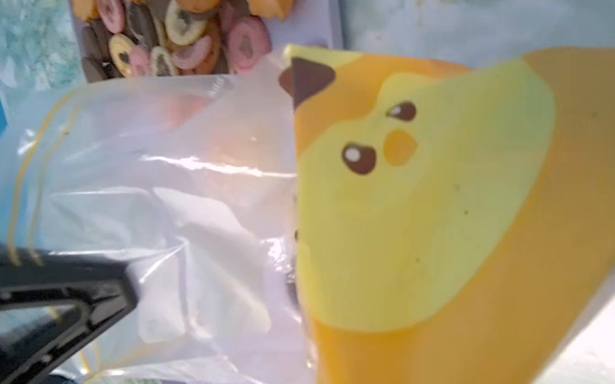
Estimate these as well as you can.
Q: distance camera the spot at (406, 31)
A: 186 mm
Q: Based on this photo, what's the distance between the spot at (325, 39) and the spot at (156, 165)?
A: 97 mm
Q: So how far is the spot at (3, 224) from the spot at (68, 113)?
A: 40 mm
Q: If I'm looking through this camera, how far away is the spot at (155, 347)?
A: 167 mm
Q: Which of the spot at (325, 39) and the spot at (68, 113) is at the greater distance from the camera?
A: The spot at (325, 39)
Q: Looking at this photo, what's the depth of the spot at (75, 125)?
A: 173 mm
Q: In three-dimensional space, how far apart are the spot at (75, 125) and the spot at (155, 347)?
A: 78 mm
